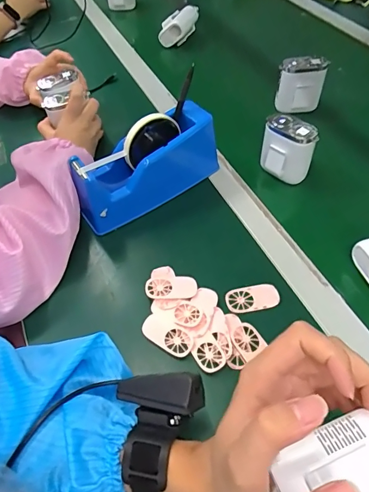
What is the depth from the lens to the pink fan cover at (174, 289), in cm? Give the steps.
Opposite edges: (145, 287), (197, 287)
Actual size across the line of sight ≈ 6.1 cm
Apparent size = 197 − 145 = 52 px
Focal length ≈ 390 px
Depth = focal length × actual size ÷ apparent size = 390 × 6.1 ÷ 52 = 45.8 cm
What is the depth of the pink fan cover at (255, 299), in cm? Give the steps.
Opposite edges: (225, 303), (279, 294)
Actual size across the line of sight ≈ 6.1 cm
Apparent size = √((279 − 225)² + (303 − 294)²) = 55 px
Depth = focal length × actual size ÷ apparent size = 390 × 6.1 ÷ 55 = 43.3 cm
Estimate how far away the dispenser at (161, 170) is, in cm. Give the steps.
Opposite edges: (79, 200), (214, 134)
Actual size across the line of sight ≈ 20.4 cm
Apparent size = √((214 − 79)² + (200 − 134)²) = 150 px
Depth = focal length × actual size ÷ apparent size = 390 × 20.4 ÷ 150 = 53.0 cm
